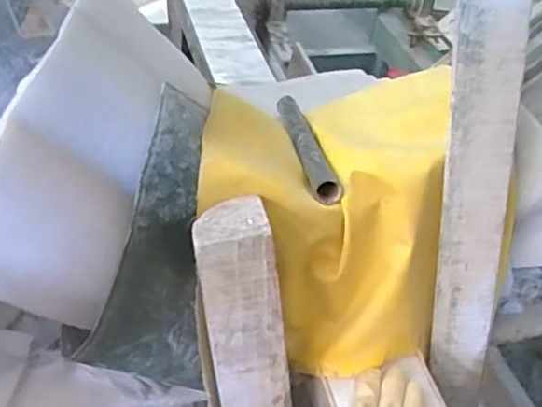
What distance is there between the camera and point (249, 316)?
53.1cm

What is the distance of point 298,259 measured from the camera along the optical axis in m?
0.59

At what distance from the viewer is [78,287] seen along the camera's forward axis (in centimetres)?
48.0

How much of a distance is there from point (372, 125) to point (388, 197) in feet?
0.36

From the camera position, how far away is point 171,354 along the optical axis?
568 millimetres

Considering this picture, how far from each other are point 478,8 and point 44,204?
378 millimetres

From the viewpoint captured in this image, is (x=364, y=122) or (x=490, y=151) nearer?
(x=490, y=151)

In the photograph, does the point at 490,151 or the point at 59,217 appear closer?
the point at 59,217

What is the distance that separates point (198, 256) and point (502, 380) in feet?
4.12

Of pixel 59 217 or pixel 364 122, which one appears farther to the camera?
pixel 364 122

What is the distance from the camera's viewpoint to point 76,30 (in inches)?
18.20

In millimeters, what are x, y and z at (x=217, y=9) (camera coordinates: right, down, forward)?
(-105, -381, 1207)

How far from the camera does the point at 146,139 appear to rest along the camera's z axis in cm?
49.6

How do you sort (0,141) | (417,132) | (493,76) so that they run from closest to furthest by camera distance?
(0,141) < (493,76) < (417,132)

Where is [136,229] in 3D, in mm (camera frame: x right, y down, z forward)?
(-110, 21, 502)

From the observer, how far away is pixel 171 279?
0.54 meters

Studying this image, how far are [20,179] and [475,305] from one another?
46.1cm

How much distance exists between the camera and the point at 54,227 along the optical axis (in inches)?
17.76

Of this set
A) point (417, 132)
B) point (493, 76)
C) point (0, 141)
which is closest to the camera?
point (0, 141)

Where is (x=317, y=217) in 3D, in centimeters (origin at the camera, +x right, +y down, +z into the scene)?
(4.3, 1.2, 55.7)

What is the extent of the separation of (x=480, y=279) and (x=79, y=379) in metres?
0.44

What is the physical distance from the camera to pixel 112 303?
0.50 meters

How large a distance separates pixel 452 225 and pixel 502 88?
0.14m
